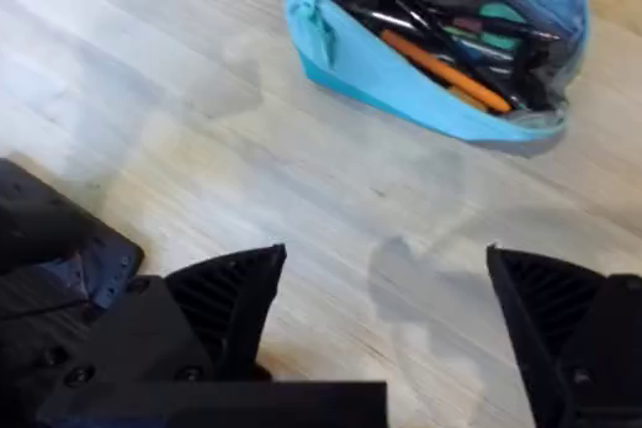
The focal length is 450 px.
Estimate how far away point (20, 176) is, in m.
0.466
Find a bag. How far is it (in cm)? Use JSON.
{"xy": [401, 104], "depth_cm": 36.2}
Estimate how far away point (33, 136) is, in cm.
47.3
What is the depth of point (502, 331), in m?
0.387
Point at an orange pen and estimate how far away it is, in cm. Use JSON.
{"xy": [449, 74], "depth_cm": 34.6}
